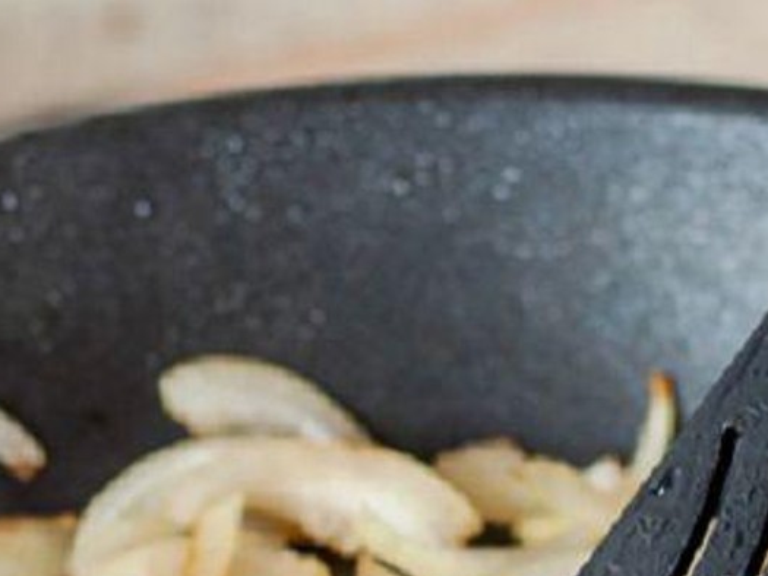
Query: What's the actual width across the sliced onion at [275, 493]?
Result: 0.5 in
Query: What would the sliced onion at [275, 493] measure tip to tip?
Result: 2.3 in
